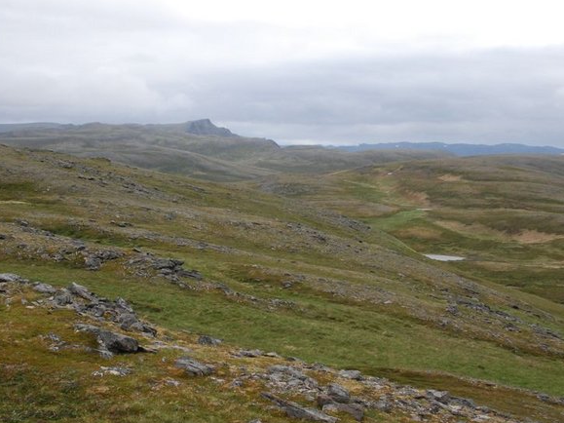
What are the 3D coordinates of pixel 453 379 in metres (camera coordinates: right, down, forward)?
(14.54, 14.29, 46.32)

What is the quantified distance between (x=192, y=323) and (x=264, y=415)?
23.3m

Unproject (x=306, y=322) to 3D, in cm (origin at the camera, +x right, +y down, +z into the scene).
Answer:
(246, 1128, 5538)

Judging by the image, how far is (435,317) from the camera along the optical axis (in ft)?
216

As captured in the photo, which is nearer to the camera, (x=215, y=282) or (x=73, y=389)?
(x=73, y=389)

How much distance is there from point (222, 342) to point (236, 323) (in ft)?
26.5

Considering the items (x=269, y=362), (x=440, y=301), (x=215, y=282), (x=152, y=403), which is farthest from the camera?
(x=440, y=301)

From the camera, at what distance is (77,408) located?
25.0 meters

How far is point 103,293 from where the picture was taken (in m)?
52.7

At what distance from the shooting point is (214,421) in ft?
84.2

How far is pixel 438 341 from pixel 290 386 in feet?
101

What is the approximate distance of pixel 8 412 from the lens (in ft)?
79.0

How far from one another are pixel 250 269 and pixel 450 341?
2550cm

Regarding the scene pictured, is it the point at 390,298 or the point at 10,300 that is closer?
the point at 10,300

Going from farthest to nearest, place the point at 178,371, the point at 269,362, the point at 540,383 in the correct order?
the point at 540,383
the point at 269,362
the point at 178,371

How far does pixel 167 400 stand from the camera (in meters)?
27.0

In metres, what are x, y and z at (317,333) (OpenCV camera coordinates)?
(3.37, 11.81, 52.44)

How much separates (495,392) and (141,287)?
114 feet

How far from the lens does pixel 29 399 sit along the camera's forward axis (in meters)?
25.5

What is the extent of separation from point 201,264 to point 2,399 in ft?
143

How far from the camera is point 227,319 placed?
51959mm

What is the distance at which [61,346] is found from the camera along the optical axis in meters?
31.9

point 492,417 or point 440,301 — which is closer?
point 492,417
